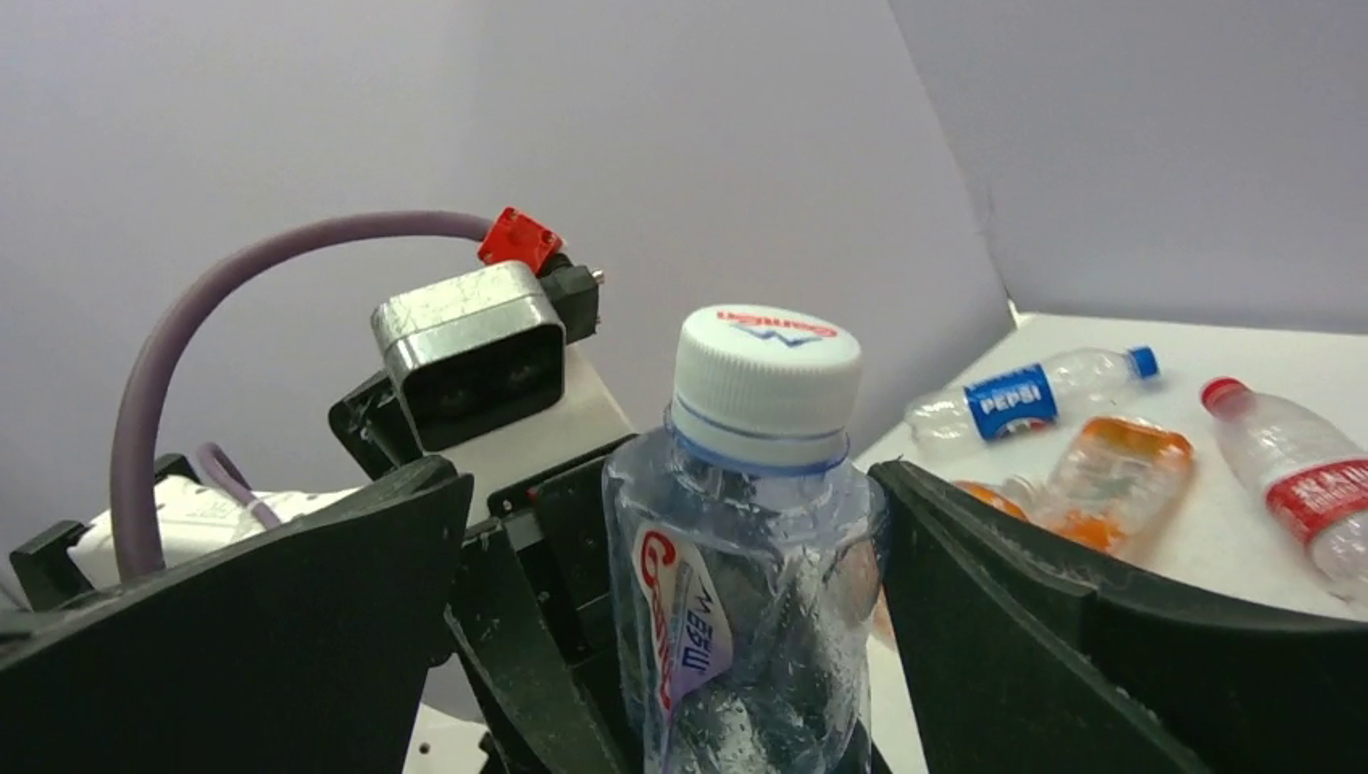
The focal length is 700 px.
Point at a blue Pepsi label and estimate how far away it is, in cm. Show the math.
Position in the image: (1013, 407)
Endpoints: (1002, 374), (1020, 431)
Size in the image = √((1020 − 1002)² + (431 − 374)²) = 60 px
Actual size ≈ 5.9 cm
Distance from the camera = focal length × actual size / size in the image = 700 × 5.9 / 60 = 68.8 cm
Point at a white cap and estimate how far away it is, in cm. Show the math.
Position in the image: (767, 362)
Endpoints: (677, 370), (853, 401)
Size in the image = √((853 − 677)² + (401 − 370)²) = 179 px
Actual size ≈ 2.9 cm
Distance from the camera = focal length × actual size / size in the image = 700 × 2.9 / 179 = 11.3 cm
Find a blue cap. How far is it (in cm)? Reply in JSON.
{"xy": [1142, 355], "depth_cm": 65.4}
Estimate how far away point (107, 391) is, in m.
0.576
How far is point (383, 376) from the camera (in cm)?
24.2
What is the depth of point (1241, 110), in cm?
58.1
